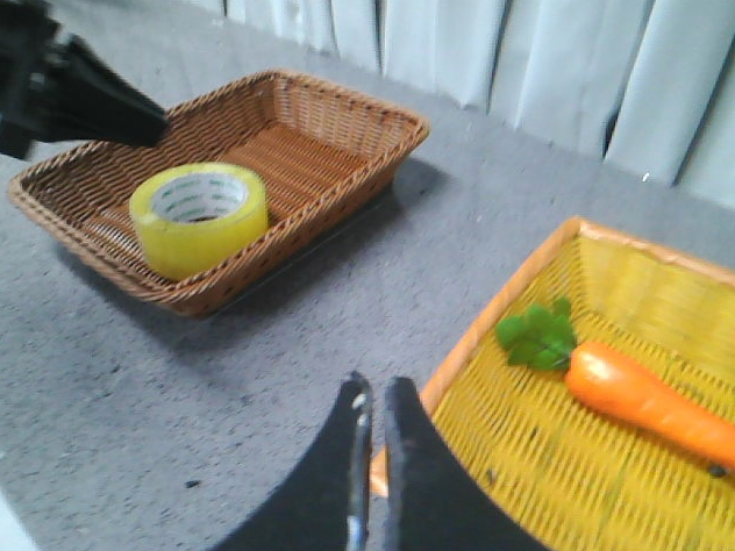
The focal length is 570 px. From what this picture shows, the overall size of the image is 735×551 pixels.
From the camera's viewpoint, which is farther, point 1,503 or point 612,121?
point 612,121

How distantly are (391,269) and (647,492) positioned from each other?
0.258 metres

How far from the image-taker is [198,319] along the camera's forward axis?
0.462 metres

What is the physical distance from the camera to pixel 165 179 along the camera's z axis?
49.9cm

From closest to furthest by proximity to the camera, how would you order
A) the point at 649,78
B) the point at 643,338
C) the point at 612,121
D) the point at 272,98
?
1. the point at 643,338
2. the point at 649,78
3. the point at 612,121
4. the point at 272,98

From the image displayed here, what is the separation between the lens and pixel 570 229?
17.65 inches

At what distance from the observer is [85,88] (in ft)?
1.073

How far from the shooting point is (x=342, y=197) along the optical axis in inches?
19.01

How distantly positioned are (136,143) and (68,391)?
18.4cm

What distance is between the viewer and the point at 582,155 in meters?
0.656

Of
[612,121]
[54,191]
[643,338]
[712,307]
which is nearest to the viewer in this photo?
[712,307]

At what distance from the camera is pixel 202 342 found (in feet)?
1.456

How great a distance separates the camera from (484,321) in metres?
0.371

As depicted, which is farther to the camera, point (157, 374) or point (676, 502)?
point (157, 374)

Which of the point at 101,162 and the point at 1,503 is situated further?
the point at 101,162

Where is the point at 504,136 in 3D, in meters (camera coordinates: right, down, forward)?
(0.166, -0.168, 0.687)

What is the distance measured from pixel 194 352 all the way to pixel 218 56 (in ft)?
1.952

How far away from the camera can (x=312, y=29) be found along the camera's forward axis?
865 mm

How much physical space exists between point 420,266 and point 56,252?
0.331 metres

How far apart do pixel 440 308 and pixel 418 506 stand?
1.331 ft

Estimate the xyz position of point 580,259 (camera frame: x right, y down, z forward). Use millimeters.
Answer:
(170, -13, 453)

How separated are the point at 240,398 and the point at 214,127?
0.343 m

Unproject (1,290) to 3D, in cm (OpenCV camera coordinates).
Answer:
(-30.9, 1.2, 48.8)
